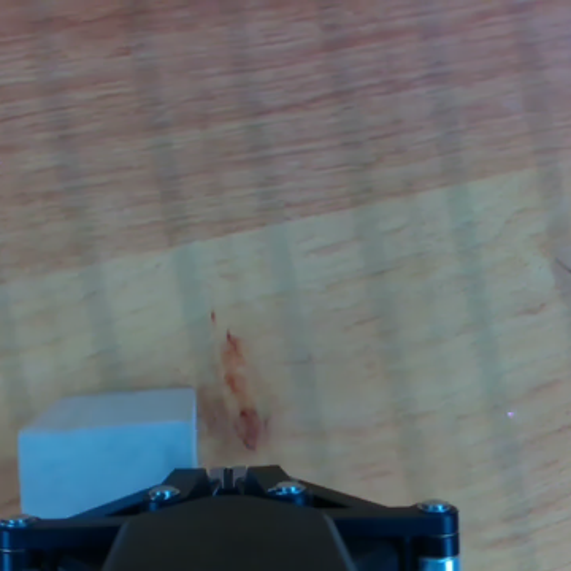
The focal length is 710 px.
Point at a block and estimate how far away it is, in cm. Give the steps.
Position in the image: (107, 443)
Opposite edges: (20, 461), (195, 444)
Span in pixels = √((195 − 20)² + (461 − 444)²) = 176 px
Real span ≈ 6.0 cm
Depth = focal length × real span / span in pixels = 710 × 6.0 / 176 = 24.2 cm
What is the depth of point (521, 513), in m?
0.317
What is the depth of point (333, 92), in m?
0.306
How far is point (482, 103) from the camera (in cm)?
30.8
